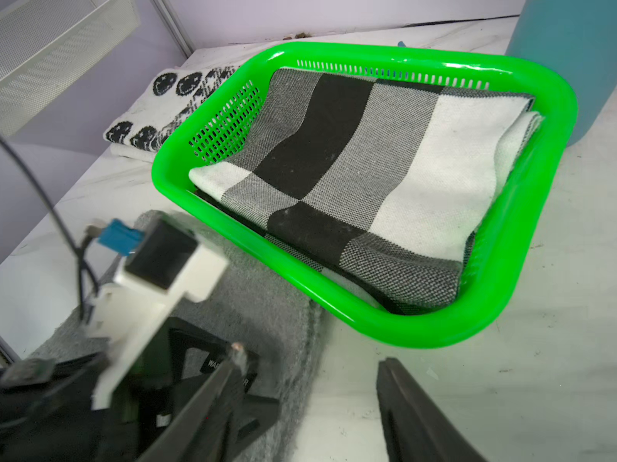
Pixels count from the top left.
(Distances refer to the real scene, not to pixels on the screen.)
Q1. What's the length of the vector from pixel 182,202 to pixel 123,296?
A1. 14.3 centimetres

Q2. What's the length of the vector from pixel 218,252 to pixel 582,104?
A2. 34.2 centimetres

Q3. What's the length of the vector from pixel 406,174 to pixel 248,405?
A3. 22.9 centimetres

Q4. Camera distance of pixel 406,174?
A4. 25.8 centimetres

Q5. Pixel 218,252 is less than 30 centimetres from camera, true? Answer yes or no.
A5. Yes

